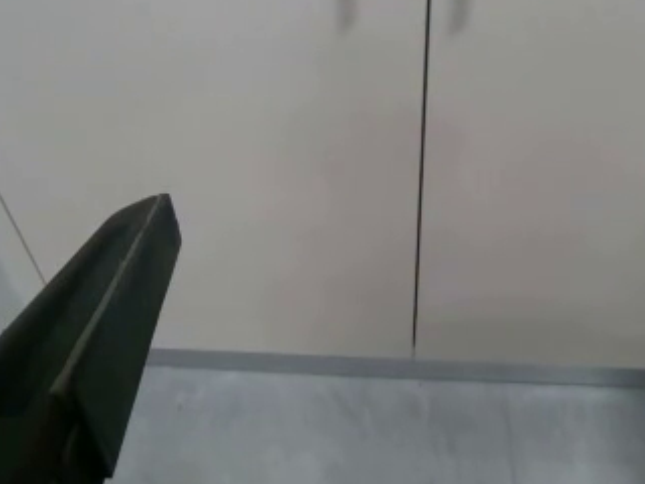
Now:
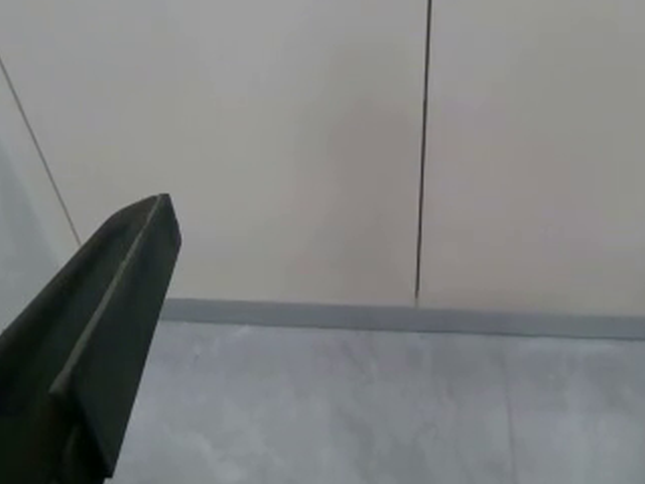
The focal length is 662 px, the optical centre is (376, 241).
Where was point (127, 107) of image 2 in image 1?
[95, 155]
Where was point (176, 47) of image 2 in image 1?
[145, 92]
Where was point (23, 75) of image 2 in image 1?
out of view
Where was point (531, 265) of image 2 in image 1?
[537, 317]
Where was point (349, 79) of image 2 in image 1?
[338, 127]
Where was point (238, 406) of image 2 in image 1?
[223, 463]
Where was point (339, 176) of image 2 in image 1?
[329, 227]
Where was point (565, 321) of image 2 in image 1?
[573, 370]
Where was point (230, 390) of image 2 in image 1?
[214, 444]
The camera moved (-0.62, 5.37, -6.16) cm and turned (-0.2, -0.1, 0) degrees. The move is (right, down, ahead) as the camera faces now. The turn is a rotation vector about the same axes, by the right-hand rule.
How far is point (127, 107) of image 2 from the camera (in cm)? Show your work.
Same point in image 1: (95, 155)
Lens distortion: small
Corrected for the turn = (95, 155) rotated by (0.2, 0.1, 0) degrees = (96, 153)
Parallax in y = 153 - 107 = 46 px
Pixels from centre = 153 - 241 = -88 px
Depth = (focal length * move down - pixels from centre * move ahead) / parallax = (662 * 5.37 - (-88) * (-6.16)) / 46 = (3554.94 - 542.08) / 46 = 3012.86 / 46 = 65.5 cm
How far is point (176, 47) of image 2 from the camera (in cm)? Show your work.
Same point in image 1: (145, 92)
Lens distortion: small
Corrected for the turn = (145, 92) rotated by (0.2, 0.1, 0) degrees = (146, 90)
Parallax in y = 90 - 47 = 43 px
Pixels from centre = 90 - 241 = -151 px
Depth = (focal length * move down - pixels from centre * move ahead) / parallax = (662 * 5.37 - (-151) * (-6.16)) / 43 = (3554.94 - 930.16) / 43 = 2624.78 / 43 = 61.0 cm
